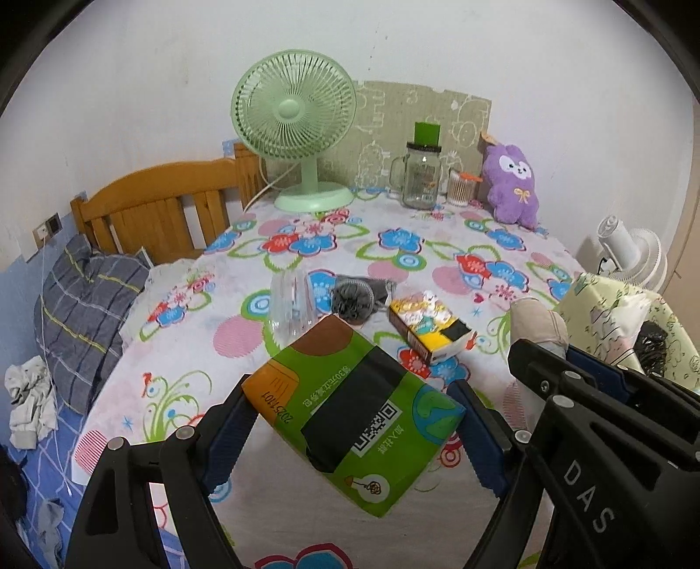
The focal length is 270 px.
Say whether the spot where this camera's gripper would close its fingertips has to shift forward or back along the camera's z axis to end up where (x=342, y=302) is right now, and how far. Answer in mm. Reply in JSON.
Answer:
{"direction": "forward", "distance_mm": 121}

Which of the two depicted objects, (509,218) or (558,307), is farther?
(509,218)

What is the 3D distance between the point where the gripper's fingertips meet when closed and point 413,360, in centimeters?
12.5

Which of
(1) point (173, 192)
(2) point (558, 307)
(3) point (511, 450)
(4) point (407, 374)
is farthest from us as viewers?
(1) point (173, 192)

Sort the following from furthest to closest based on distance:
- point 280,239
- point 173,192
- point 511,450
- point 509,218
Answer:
1. point 173,192
2. point 509,218
3. point 280,239
4. point 511,450

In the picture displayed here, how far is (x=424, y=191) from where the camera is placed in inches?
19.74

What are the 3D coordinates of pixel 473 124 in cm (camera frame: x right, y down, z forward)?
(29.7, -44.7, 50.6)

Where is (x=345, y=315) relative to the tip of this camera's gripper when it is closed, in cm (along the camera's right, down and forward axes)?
(-0.6, -2.6, 12.1)

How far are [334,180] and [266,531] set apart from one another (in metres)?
0.70

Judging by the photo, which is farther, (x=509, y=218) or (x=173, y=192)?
(x=173, y=192)

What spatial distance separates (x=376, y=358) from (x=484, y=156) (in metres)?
0.68

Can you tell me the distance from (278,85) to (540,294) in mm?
516

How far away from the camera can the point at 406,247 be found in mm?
403

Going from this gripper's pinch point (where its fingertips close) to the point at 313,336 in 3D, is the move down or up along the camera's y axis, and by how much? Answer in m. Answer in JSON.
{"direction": "up", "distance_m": 0.022}

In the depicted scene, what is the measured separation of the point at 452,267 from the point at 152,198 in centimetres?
87.1

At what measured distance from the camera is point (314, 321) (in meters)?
0.25

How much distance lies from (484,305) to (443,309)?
82 mm

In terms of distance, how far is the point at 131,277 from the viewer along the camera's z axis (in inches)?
25.10

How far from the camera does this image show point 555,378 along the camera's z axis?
0.265ft

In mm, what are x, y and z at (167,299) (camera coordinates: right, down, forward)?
(-252, -10, 304)

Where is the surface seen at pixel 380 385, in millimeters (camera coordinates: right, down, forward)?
(11, 30, 99)

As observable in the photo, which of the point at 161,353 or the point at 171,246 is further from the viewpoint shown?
the point at 171,246

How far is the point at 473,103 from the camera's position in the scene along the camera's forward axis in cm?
46.9

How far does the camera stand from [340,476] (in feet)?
0.25

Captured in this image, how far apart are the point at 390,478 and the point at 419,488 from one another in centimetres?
11.2

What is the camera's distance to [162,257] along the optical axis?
0.77 metres

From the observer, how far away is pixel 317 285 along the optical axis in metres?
0.33
